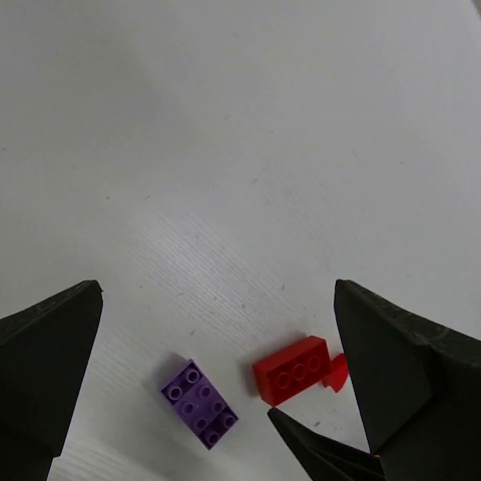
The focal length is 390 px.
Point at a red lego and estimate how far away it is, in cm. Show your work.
Position in the image: (295, 368)
Edges: (258, 388), (328, 353)
Size in the image = √((328 − 258)² + (388 − 353)²) = 78 px
True size ≈ 6.6 cm
Depth = focal length × true size ÷ size in the image = 390 × 6.6 ÷ 78 = 33.0 cm
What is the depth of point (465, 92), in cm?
45.0
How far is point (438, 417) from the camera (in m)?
0.077
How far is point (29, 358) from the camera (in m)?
0.099
